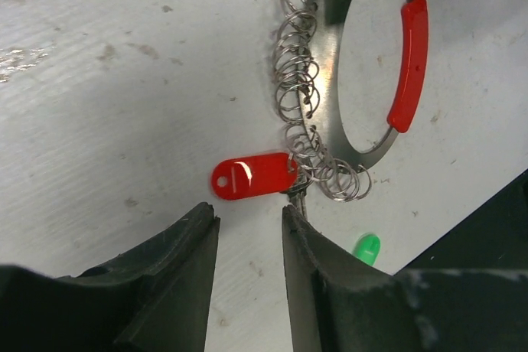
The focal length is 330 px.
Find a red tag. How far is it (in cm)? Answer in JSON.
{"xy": [253, 176], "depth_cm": 17.7}
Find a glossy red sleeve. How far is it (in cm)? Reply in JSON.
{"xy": [409, 61], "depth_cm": 20.8}
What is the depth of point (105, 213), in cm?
15.6
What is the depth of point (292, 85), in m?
0.181
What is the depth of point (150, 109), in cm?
15.3
